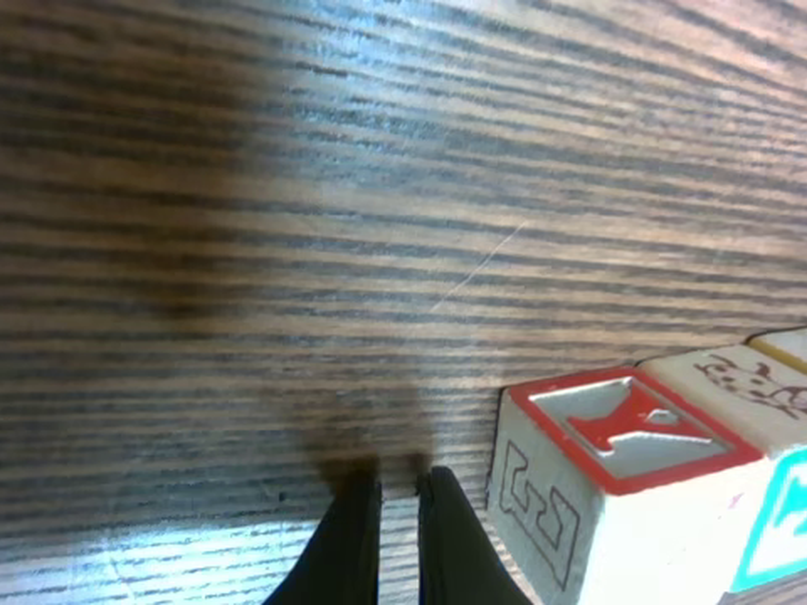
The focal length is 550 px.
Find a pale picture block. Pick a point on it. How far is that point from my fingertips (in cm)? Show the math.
Where the fingertips would meet: at (386, 497), depth ~ 9.5 cm
Pale picture block: at (622, 473), depth ~ 7.7 cm
Forward = object depth - fingertip depth = 7.7 - 9.5 = -1.8 cm
Right of the fingertips ~ 3.4 cm
Down from the fingertips ~ -1.0 cm
Straight-line distance = sqrt(forward**2 + right**2 + down**2) = sqrt((-1.8)**2 + 3.4**2 + (-1.0)**2) = 4.0 cm
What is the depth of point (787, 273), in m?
0.112
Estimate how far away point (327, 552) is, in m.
0.066
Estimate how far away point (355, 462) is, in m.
0.093
